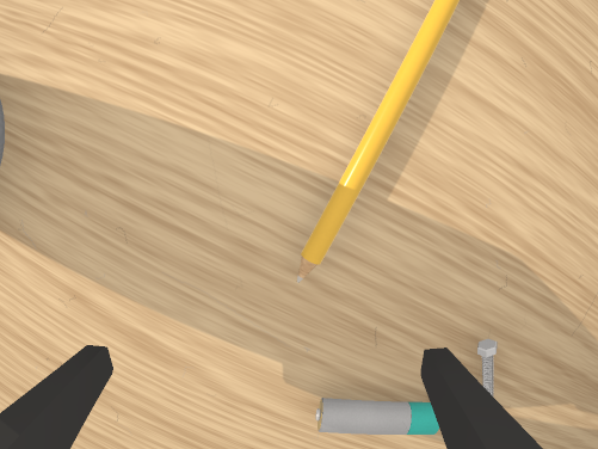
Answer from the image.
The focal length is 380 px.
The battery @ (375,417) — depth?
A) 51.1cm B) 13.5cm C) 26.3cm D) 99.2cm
B
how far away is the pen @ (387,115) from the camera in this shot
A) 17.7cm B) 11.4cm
B
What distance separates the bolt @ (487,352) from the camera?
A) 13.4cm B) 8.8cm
A
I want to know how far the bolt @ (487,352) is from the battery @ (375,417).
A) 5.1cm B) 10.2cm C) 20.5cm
A
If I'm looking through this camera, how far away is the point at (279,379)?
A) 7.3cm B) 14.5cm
B
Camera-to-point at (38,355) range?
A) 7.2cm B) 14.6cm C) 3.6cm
B
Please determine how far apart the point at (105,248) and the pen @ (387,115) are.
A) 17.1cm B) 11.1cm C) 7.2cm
B
